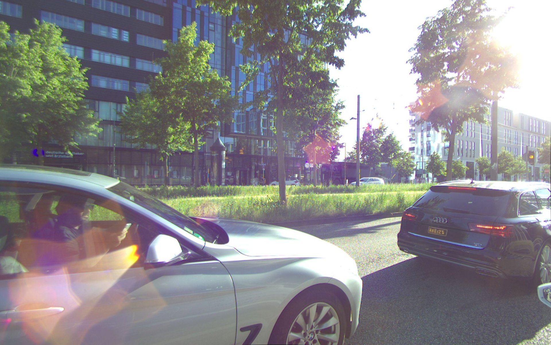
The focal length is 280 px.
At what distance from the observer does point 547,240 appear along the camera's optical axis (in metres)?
4.13

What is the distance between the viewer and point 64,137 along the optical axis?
976 inches

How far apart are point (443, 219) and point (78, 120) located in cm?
2906

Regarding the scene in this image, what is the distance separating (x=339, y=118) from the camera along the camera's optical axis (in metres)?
23.1

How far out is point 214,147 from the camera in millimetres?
29214

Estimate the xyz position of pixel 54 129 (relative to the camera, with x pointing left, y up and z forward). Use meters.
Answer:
(18.32, 3.57, 23.18)

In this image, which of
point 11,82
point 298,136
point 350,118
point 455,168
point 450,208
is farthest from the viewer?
point 455,168

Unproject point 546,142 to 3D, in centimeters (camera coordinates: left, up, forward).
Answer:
(-5111, 584, 5373)

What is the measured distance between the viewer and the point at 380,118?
144 feet

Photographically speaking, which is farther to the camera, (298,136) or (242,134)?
(242,134)

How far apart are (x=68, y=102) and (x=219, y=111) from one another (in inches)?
543

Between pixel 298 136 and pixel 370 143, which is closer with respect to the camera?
pixel 298 136

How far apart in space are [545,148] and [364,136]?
37.4 metres

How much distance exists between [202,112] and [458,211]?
1746 centimetres

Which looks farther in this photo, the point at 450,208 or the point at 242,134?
the point at 242,134

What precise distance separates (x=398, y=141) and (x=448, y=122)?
14.7m

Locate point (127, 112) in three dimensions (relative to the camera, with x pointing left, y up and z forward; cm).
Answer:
(1399, 556, 2641)

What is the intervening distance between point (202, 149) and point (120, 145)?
36.6 feet

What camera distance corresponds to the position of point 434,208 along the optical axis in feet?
14.2

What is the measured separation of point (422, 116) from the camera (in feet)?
48.7

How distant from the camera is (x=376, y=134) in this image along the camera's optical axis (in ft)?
143

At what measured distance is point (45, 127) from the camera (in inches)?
898

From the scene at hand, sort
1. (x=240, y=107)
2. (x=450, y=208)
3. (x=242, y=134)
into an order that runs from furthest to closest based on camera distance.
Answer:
(x=242, y=134) > (x=240, y=107) > (x=450, y=208)
